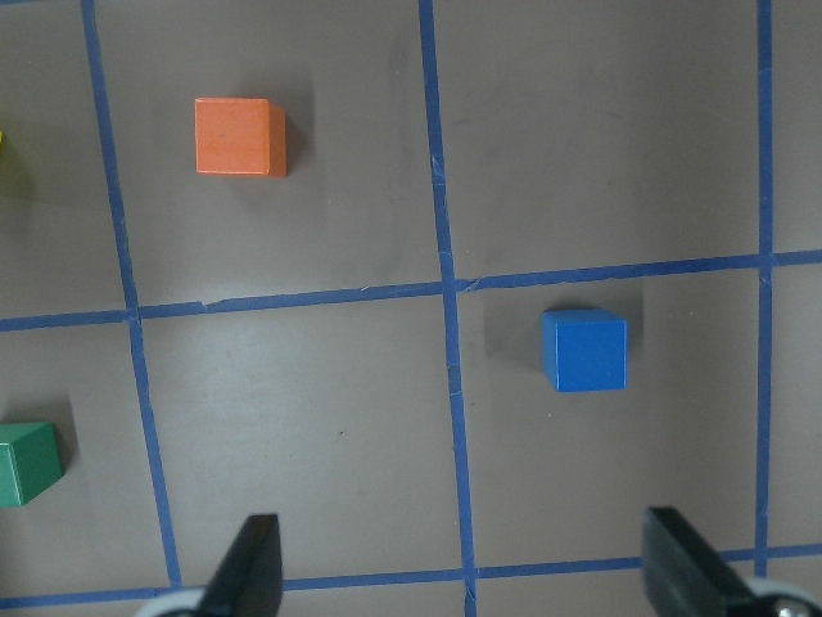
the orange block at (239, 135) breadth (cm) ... 6.4
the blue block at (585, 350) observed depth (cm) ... 40.9
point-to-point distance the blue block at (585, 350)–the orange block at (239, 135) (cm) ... 27.2
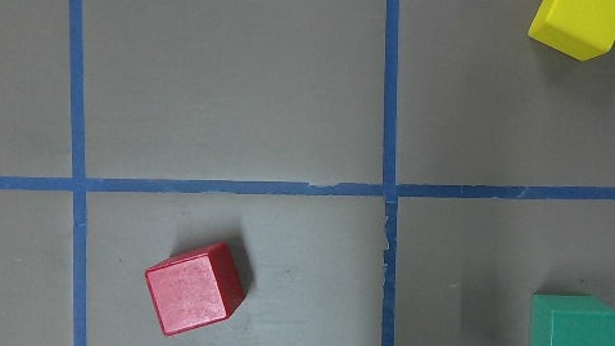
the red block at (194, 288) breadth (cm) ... 6.7
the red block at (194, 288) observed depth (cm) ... 41.6
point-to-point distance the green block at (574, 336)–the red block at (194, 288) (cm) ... 27.0
